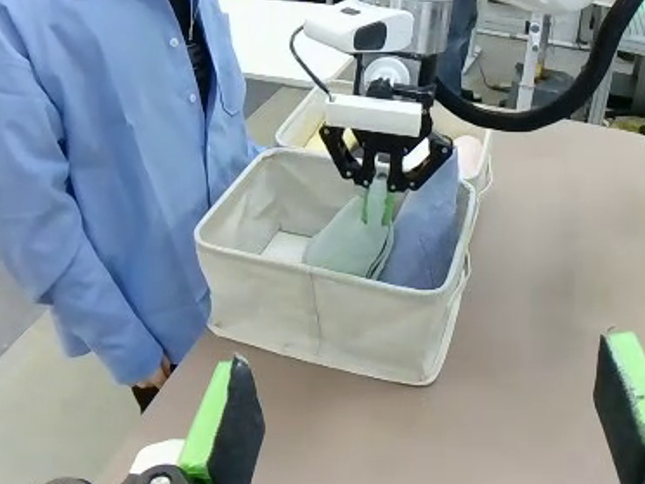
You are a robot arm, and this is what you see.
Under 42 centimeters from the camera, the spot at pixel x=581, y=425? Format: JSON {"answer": false}
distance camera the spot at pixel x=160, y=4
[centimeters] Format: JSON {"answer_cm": 72.4}
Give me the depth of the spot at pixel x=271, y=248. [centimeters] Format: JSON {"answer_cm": 86.1}
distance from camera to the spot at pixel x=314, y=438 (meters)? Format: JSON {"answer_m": 0.632}
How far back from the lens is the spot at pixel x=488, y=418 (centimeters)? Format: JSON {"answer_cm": 64.5}
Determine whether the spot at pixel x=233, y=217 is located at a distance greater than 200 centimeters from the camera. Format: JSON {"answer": false}
